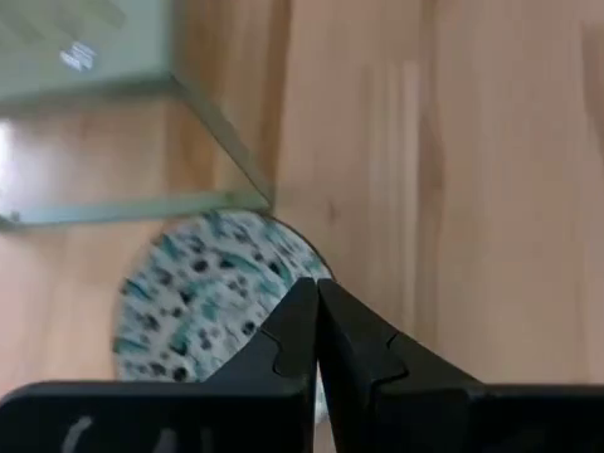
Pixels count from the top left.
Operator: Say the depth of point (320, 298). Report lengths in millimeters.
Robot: 93mm
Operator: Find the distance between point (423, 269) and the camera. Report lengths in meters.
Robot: 0.244m
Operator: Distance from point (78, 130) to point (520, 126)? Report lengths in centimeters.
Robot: 30.7cm
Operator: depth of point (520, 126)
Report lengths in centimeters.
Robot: 25.4cm
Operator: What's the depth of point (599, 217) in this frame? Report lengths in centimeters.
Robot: 23.7cm
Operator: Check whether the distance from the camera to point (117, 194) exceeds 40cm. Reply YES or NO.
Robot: NO
